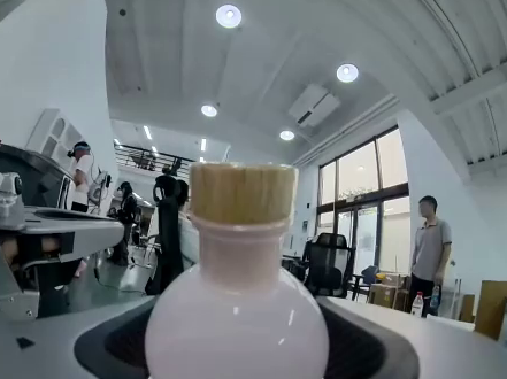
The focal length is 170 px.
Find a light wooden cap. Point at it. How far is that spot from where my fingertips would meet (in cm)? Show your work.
Where the fingertips would meet: pixel (225, 291), depth ≈ 10.7 cm
Light wooden cap: pixel (227, 192), depth ≈ 6.3 cm
Forward = object depth − fingertip depth = 6.3 − 10.7 = -4.4 cm
Right of the fingertips ≈ 0.4 cm
Down from the fingertips ≈ -6.0 cm
Distance = √(forward² + right² + down²) = √((-4.4)² + 0.4² + (-6.0)²) = 7.5 cm
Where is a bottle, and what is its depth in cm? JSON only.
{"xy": [237, 337], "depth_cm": 5.8}
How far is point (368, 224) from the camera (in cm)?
403.4
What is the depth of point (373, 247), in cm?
374.0
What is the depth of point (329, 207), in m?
5.528
